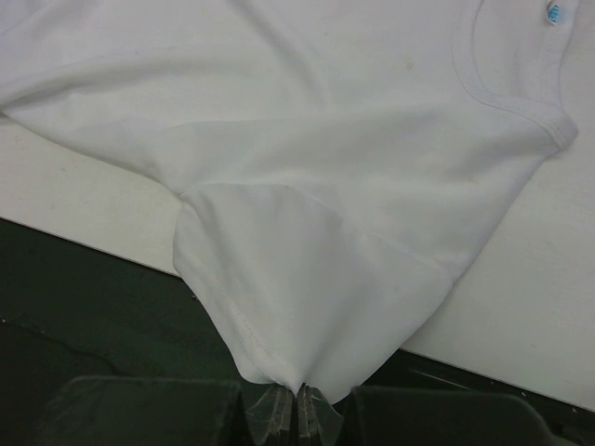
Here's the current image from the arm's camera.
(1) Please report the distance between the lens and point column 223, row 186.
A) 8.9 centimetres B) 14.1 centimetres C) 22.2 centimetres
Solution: C
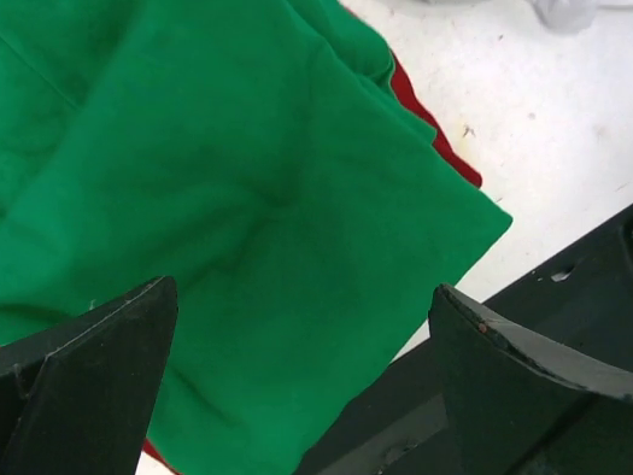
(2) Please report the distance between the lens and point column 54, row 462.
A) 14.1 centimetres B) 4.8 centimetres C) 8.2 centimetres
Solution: C
